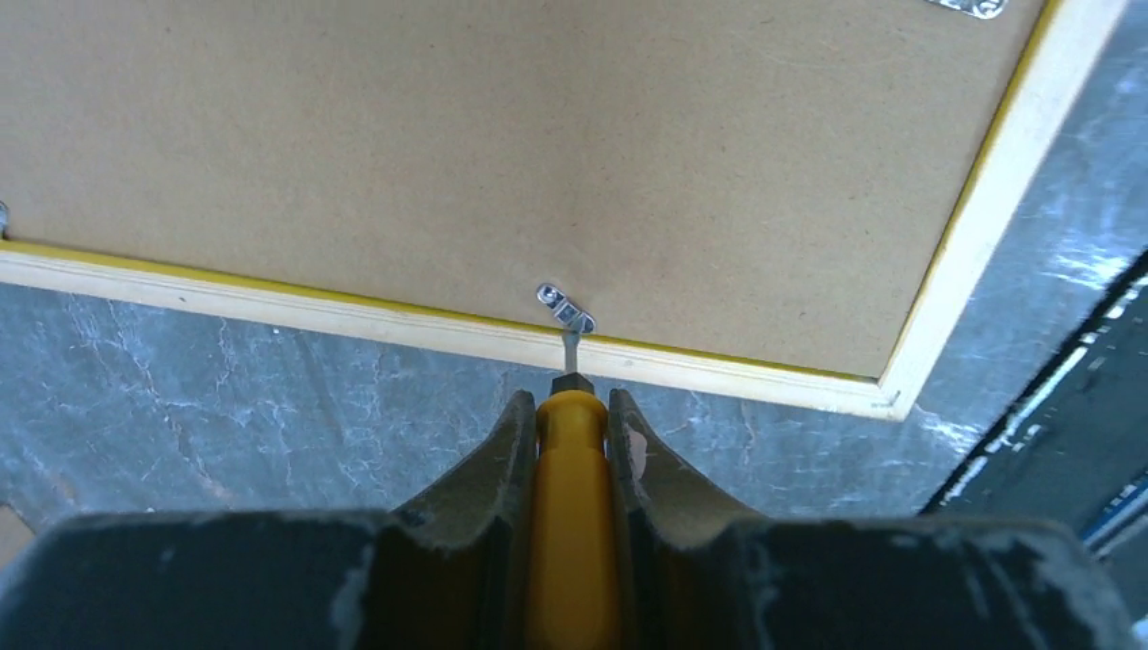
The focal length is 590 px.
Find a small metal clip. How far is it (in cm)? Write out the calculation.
Location: (567, 312)
Opposite edges: (538, 288), (590, 332)
Size in the image = sqrt((590 - 538)^2 + (332 - 288)^2) = 68 px
Actual size: about 2.5 cm
Depth = focal length * actual size / size in the image = 590 * 2.5 / 68 = 21.7 cm
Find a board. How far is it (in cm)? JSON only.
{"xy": [352, 165], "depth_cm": 19.5}
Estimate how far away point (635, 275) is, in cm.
20.3
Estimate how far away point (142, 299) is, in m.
0.239
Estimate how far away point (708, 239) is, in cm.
19.3
